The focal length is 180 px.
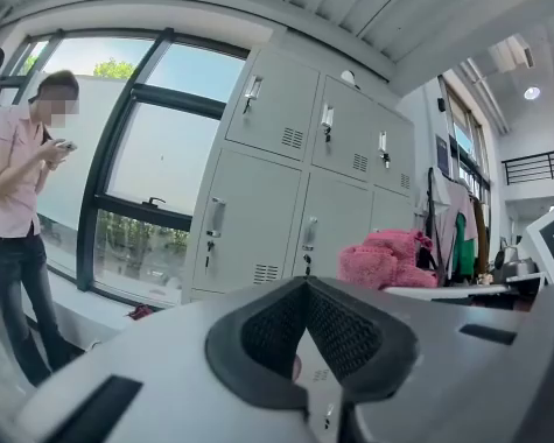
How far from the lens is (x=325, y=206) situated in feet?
1.92

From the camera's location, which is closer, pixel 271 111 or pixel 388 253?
pixel 388 253

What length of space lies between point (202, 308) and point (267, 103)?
0.62 m

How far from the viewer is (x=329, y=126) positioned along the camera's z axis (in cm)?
57.3

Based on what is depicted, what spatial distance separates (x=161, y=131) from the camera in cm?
105.3

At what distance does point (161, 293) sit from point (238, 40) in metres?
2.25

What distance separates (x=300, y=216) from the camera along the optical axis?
56.4 cm

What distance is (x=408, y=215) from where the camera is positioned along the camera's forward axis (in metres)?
0.70

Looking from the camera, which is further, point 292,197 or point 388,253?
point 292,197

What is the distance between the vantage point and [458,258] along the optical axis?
37.63 inches

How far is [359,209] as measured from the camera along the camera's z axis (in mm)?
622

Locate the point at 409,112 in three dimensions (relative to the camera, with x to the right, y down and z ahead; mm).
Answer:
(1381, -1117, 1297)

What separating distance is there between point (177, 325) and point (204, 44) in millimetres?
1975

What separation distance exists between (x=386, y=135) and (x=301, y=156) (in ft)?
1.53

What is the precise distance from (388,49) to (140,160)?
237.1cm

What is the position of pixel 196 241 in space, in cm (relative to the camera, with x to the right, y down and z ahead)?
(-22.9, 6.1, 49.3)

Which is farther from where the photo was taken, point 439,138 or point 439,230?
point 439,138

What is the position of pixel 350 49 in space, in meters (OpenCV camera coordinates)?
(0.609, -1.507, 1.014)

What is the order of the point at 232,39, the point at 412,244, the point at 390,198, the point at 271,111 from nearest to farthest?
the point at 412,244
the point at 271,111
the point at 390,198
the point at 232,39

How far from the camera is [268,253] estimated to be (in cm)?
54.4

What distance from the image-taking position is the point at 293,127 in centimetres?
54.2

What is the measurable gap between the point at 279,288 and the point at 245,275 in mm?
460

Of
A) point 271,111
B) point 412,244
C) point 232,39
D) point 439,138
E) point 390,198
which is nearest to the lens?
point 412,244
